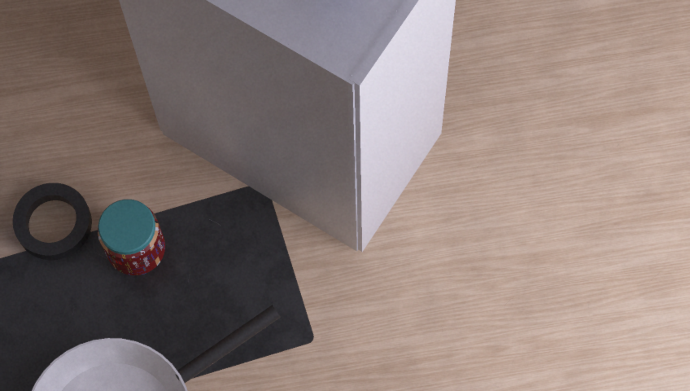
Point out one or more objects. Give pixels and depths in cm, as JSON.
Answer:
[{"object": "jar", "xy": [131, 237], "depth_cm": 233.3}]

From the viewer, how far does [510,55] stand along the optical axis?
8.340ft

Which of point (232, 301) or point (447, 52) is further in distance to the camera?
point (232, 301)

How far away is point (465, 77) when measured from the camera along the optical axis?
2530 millimetres

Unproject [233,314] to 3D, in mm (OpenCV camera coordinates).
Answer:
(-166, 176, 2403)

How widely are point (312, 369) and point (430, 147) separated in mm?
390

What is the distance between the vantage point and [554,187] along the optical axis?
2.46 meters

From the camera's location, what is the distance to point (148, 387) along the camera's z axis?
236.3cm

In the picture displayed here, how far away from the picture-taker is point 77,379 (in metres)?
2.37

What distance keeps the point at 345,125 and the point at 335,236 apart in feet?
1.54

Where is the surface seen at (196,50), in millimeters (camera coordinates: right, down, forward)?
(-190, -186, 2073)

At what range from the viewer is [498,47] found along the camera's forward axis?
2.55 meters

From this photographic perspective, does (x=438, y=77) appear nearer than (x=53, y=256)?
Yes

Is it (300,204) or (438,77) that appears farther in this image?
(300,204)

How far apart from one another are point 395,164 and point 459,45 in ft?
1.10

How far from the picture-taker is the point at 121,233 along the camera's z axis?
7.661ft

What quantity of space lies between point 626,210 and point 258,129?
1.998 ft

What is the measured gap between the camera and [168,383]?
2.35 m
